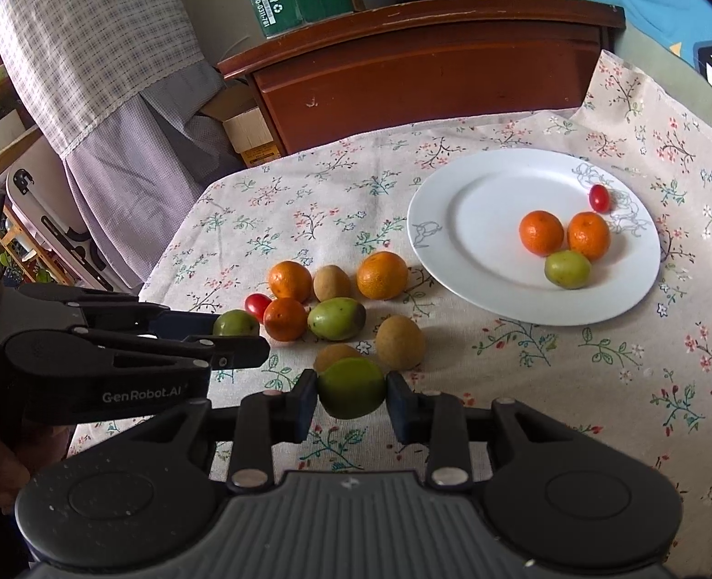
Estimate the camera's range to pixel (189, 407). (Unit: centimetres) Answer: 8.4 cm
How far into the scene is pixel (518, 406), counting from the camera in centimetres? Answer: 8.2 cm
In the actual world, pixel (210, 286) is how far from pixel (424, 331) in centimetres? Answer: 20.8 cm
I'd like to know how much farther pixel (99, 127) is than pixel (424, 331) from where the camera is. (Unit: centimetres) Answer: 22.0 cm
